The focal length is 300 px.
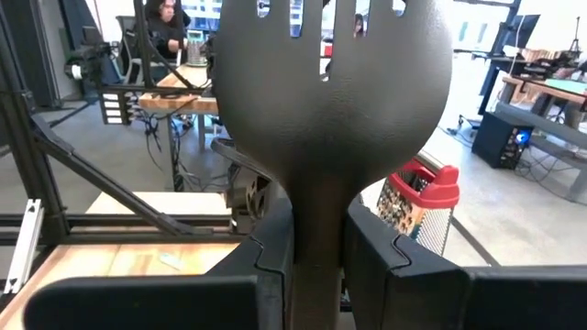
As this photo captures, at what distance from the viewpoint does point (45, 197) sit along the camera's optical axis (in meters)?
0.528

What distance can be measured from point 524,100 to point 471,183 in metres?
1.324

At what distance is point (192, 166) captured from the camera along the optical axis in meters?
2.446

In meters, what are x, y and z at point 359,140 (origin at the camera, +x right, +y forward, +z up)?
(0.018, 0.082, 0.006)

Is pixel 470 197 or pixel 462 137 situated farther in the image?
pixel 462 137

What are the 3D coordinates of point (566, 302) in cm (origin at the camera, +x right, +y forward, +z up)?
(3.3, 3.5, -1.7)

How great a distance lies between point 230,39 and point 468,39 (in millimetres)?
4829

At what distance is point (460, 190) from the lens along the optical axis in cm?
264.6

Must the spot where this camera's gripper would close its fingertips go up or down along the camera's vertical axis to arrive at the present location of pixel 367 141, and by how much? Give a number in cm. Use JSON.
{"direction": "up", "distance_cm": 2.4}

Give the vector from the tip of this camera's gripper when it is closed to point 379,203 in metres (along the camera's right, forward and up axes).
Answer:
(0.150, 0.438, -0.058)

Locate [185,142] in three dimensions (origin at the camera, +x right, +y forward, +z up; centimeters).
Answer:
(-101.8, 286.0, 19.1)

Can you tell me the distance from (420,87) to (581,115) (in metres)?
3.588

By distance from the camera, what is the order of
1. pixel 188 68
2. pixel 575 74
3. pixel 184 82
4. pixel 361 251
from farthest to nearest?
pixel 575 74
pixel 188 68
pixel 184 82
pixel 361 251

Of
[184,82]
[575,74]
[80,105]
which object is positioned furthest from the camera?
[80,105]

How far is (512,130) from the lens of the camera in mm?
2887

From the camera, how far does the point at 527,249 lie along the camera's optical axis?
77.80 inches

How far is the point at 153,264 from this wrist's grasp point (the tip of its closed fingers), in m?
0.549

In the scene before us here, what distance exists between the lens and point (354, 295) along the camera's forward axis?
8.3 cm

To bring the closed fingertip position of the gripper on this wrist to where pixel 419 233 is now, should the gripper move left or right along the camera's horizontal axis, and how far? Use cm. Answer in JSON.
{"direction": "right", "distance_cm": 19.2}

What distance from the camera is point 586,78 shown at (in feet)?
9.306

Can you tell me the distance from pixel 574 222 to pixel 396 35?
313.3 cm

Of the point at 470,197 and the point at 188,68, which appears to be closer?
the point at 188,68

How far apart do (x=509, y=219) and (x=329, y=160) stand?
279.3 centimetres

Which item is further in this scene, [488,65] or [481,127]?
[488,65]

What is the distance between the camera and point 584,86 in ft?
8.811

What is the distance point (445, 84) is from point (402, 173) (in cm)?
45.6

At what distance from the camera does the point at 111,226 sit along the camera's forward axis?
0.620 m
